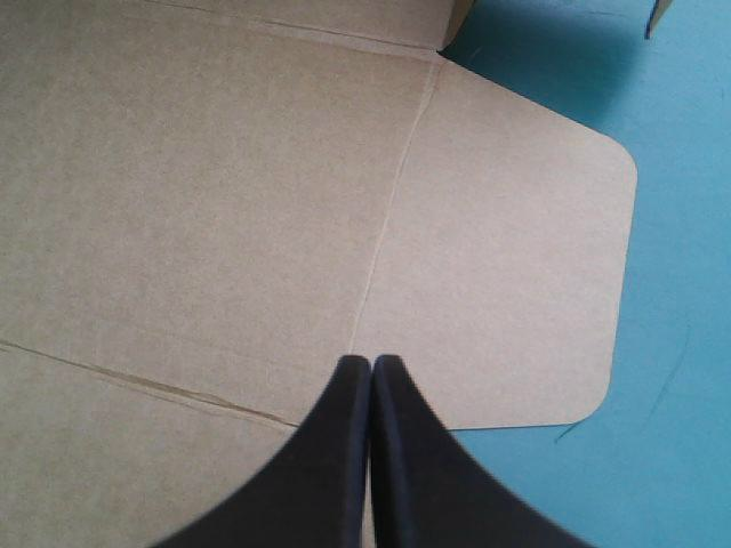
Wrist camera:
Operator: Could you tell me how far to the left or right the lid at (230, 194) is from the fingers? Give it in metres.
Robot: Compared with the fingertips, the lid at (230, 194) sits off to the side by 0.064 m to the left.
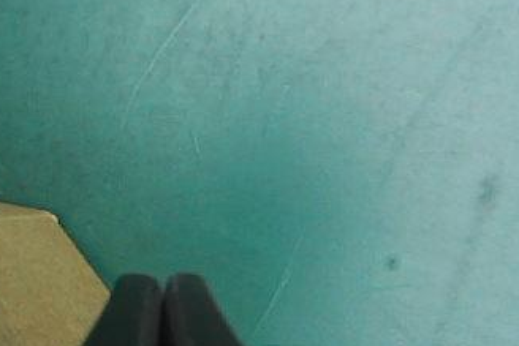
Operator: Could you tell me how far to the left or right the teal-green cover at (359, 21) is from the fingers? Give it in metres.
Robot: Compared with the fingertips, the teal-green cover at (359, 21) sits off to the side by 0.067 m to the right.
